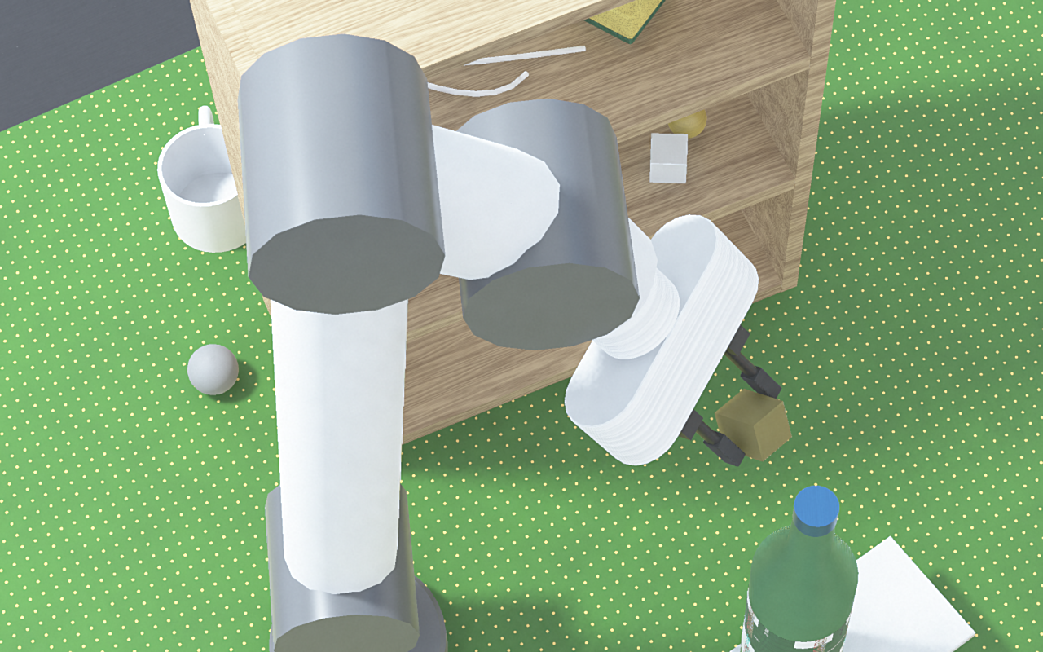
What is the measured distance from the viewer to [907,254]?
219.4 centimetres

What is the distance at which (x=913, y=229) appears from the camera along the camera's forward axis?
7.237 ft

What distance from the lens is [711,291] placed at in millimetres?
1633

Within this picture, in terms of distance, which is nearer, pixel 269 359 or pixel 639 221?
pixel 639 221

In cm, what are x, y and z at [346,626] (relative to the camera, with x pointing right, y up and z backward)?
(-12.6, -21.6, -182.7)

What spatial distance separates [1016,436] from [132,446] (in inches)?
29.08

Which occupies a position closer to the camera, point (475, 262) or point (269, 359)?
point (475, 262)

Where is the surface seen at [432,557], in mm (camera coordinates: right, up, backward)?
(-73, -189, -2073)

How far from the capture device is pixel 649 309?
5.228 ft

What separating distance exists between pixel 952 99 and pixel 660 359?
2.467 feet

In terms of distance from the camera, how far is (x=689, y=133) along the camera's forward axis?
2.018 m

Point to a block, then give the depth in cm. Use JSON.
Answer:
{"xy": [754, 424], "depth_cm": 171.0}

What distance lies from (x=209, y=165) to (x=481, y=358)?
1.015ft

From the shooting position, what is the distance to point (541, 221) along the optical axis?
148.8 cm

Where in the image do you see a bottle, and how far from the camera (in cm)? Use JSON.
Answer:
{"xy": [802, 582], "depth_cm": 175.0}

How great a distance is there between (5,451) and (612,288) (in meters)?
0.794

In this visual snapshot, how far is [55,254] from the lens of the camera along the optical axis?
7.279ft

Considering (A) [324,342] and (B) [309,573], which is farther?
(B) [309,573]

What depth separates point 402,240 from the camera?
135.6cm
